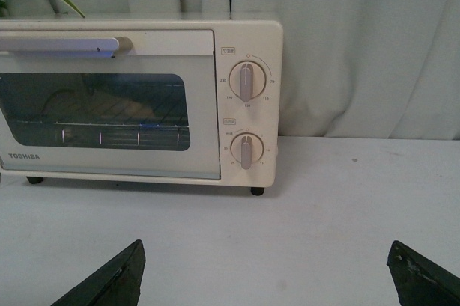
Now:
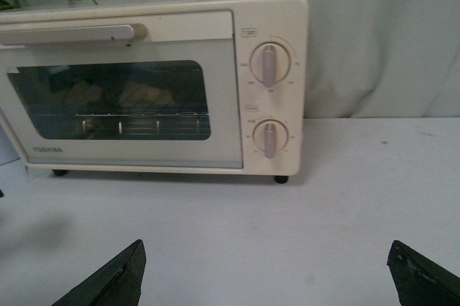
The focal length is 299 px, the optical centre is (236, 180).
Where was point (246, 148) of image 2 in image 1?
[223, 160]
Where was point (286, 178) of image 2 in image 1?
[262, 190]
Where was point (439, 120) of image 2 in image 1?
[404, 141]
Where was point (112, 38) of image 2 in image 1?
[97, 49]
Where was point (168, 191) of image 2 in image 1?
[145, 201]
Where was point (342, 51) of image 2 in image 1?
[316, 74]
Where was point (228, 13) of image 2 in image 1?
[210, 32]
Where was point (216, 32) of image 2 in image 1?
[198, 49]
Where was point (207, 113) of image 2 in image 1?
[187, 125]
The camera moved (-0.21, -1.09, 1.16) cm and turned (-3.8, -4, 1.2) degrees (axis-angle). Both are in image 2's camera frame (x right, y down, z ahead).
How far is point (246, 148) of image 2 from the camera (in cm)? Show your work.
Same point in image 1: (223, 160)
Lens distortion: small
With the camera's turn undone = (223, 160) rotated by (3.8, 4, -1.2) degrees = (243, 140)
Shift in y = 140 − 148 = -8 px, too small to triangulate
Estimated depth ≈ 32.7 cm
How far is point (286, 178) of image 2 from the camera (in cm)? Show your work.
Same point in image 1: (262, 190)
Lens distortion: small
With the camera's turn undone = (262, 190) rotated by (3.8, 4, -1.2) degrees = (283, 169)
Shift in y = 169 − 178 = -9 px, too small to triangulate
Estimated depth ≈ 37.3 cm
